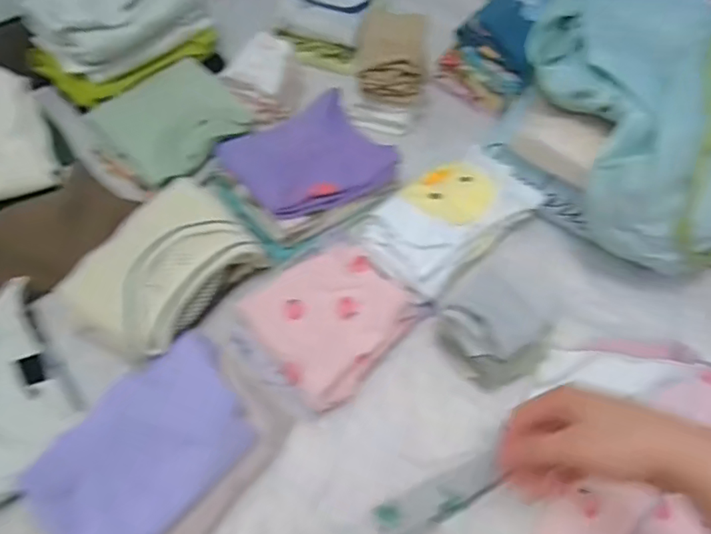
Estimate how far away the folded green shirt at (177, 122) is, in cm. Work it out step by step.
Endpoints: (120, 160), (222, 83)
Real size ≈ 18.5 cm
Apparent size = √((222 − 120)² + (160 − 83)²) = 128 px
Focal length ≈ 520 px
Distance from the camera = focal length × real size ÷ apparent size = 520 × 18.5 ÷ 128 = 75.2 cm
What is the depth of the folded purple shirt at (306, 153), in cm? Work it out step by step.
Endpoints: (264, 208), (390, 146)
Real size ≈ 19.2 cm
Apparent size = √((390 − 264)² + (208 − 146)²) = 140 px
Distance from the camera = focal length × real size ÷ apparent size = 520 × 19.2 ÷ 140 = 71.3 cm
